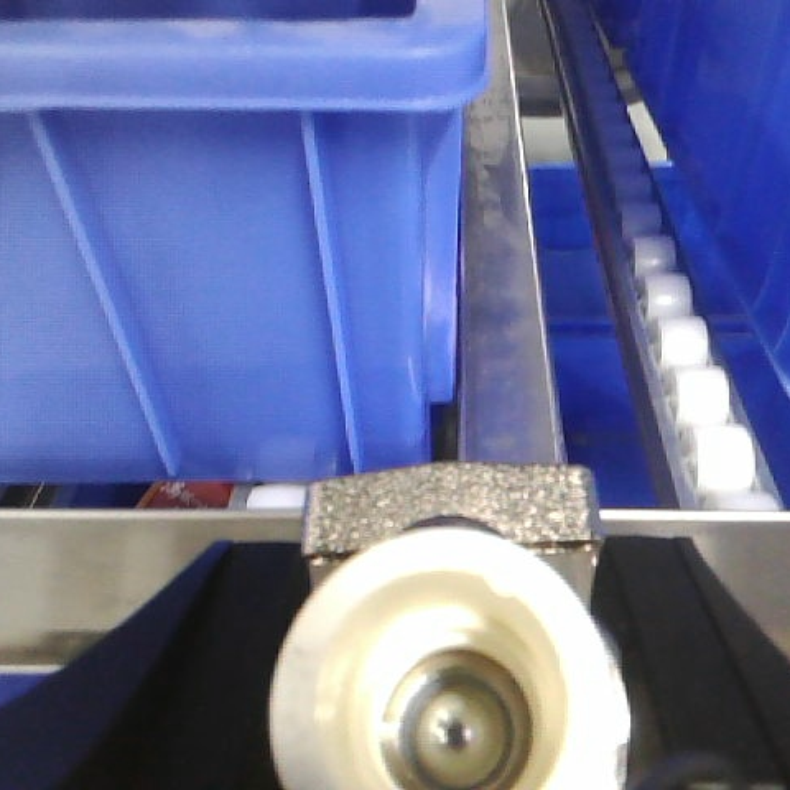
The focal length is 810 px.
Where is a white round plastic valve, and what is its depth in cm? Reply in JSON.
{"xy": [445, 662], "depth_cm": 8.5}
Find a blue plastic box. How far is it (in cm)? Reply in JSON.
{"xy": [196, 196], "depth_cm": 22.2}
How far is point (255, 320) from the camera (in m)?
0.252
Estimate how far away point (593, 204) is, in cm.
49.1
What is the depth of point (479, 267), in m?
0.350
